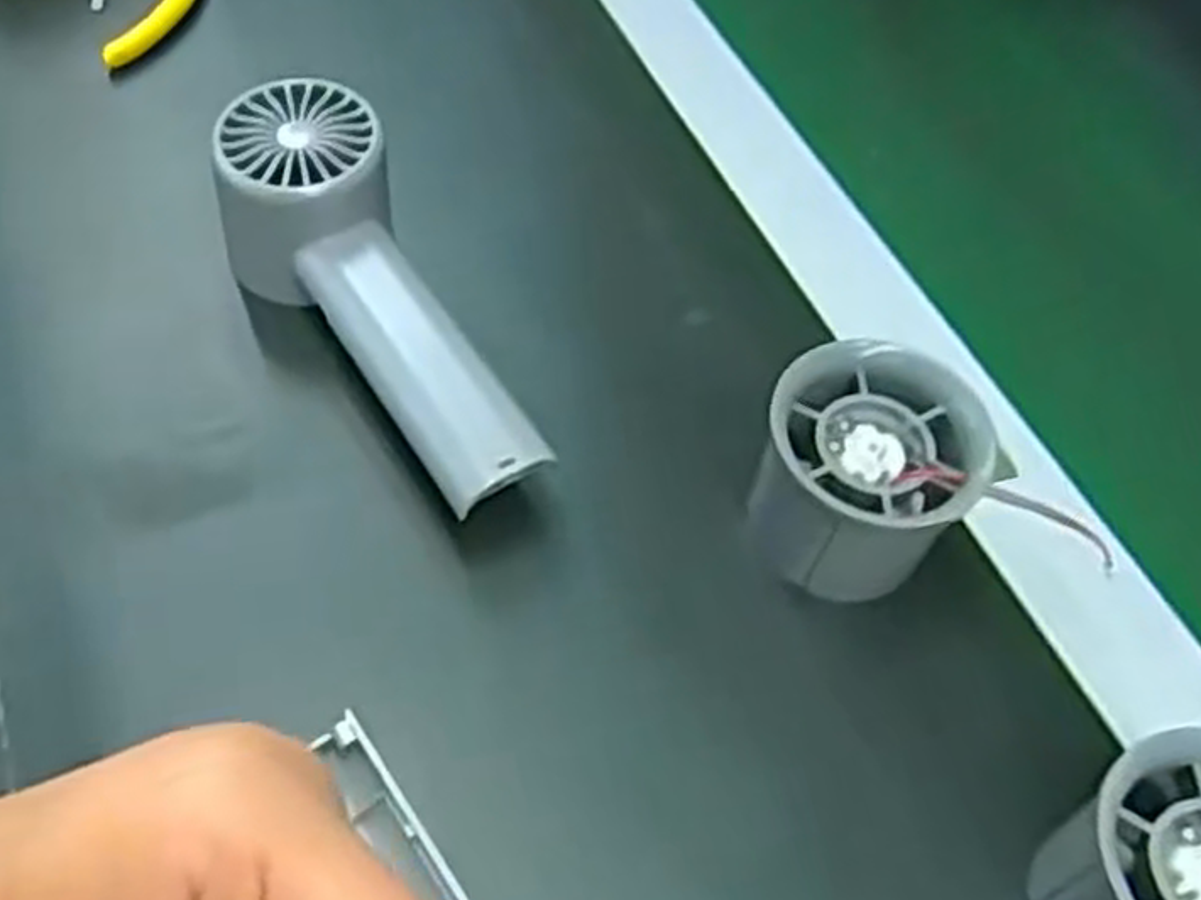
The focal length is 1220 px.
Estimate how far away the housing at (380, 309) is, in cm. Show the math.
Edge pixels: (252, 87), (472, 512)
Real span ≈ 14.8 cm
Span in the image = √((472 − 252)² + (512 − 87)²) = 479 px
Distance from the camera = focal length × real span / span in the image = 1220 × 14.8 / 479 = 37.7 cm
